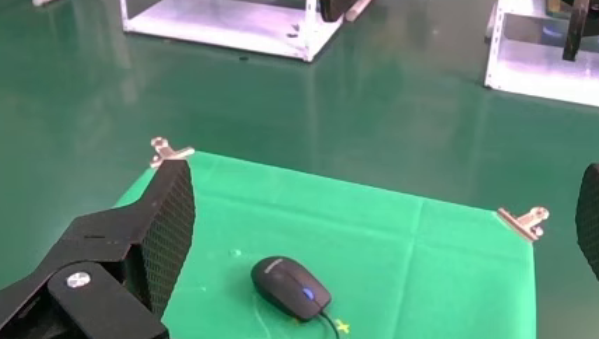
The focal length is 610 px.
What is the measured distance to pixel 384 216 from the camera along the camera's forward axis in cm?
84.4

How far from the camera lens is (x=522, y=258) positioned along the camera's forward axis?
2.559 ft

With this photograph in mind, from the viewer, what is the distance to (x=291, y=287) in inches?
27.38

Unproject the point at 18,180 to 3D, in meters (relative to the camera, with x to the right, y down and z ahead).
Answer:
(-0.812, 0.028, 1.849)

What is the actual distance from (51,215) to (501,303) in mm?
1363

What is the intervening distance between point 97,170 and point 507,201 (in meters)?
1.227

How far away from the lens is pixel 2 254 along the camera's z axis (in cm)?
161.1

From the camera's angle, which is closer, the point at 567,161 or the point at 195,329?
the point at 195,329

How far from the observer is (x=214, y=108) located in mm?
2171

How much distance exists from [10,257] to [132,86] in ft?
2.855

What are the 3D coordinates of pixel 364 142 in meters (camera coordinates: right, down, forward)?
(0.218, -0.091, 1.999)

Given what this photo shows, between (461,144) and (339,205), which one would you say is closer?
(339,205)

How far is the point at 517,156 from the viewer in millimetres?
1926

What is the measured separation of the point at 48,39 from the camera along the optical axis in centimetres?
259.4

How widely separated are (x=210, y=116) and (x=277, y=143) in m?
0.287

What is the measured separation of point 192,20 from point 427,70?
1076mm

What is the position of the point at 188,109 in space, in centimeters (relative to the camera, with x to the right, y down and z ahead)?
(-38.2, -20.9, 215.9)

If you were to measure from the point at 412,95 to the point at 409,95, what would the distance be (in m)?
0.011

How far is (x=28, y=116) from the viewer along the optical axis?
212.4 centimetres

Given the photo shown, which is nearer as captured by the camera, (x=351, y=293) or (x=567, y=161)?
(x=351, y=293)

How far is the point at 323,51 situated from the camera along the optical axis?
252.4cm
